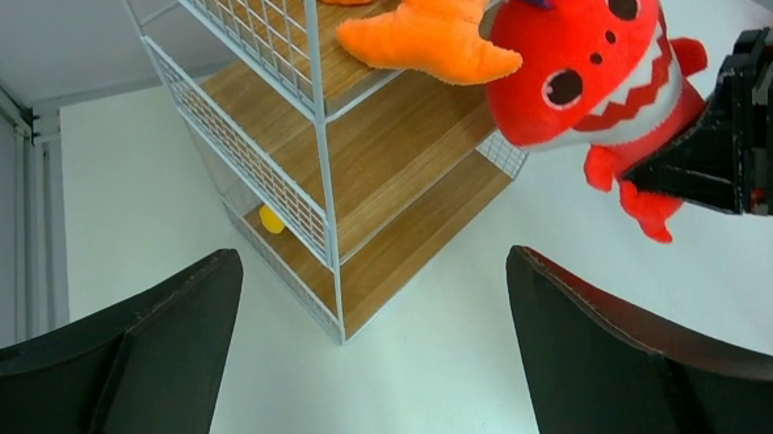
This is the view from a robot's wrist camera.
For alignment with the red shark, the direction of travel is right.
Relative to the camera, the red shark sits at a depth of 288 millimetres.
